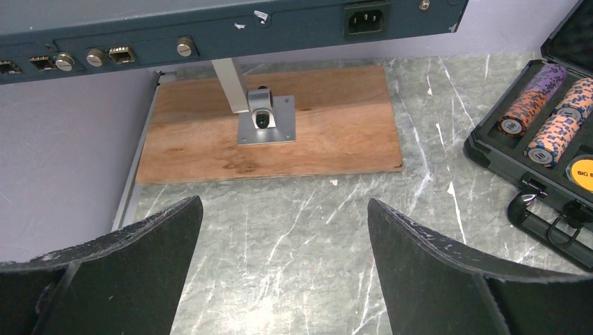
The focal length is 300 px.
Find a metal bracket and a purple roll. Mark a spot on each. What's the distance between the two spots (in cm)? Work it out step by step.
Metal bracket: pixel (264, 111), depth: about 48.0 cm
Purple roll: pixel (546, 82), depth: about 45.3 cm
Offset across the image: about 43.2 cm
Depth offset = 48.0 - 45.3 = 2.7 cm
Total distance = sqrt(offset across the image^2 + depth offset^2) = sqrt(43.2^2 + 2.7^2) = 43.3 cm
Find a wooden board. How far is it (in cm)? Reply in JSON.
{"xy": [347, 143], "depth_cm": 50.0}
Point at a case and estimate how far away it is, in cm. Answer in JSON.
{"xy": [493, 149], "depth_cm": 42.9}
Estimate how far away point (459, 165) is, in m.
0.48
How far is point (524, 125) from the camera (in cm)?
42.9
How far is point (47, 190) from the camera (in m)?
0.40
